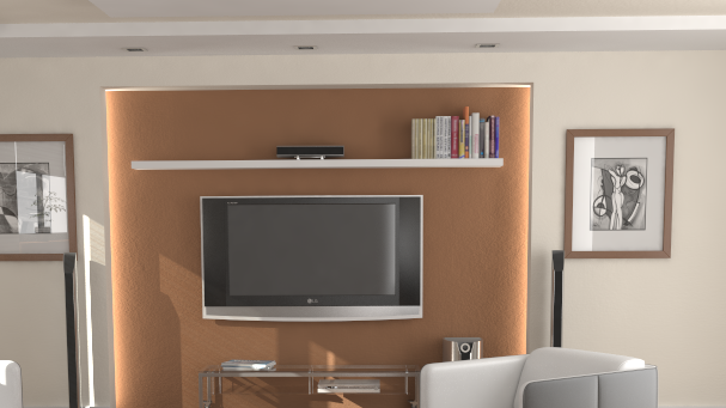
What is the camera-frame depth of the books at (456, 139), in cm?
749.0
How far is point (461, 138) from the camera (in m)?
7.462
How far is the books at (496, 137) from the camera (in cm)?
748.1
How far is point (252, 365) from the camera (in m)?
7.569
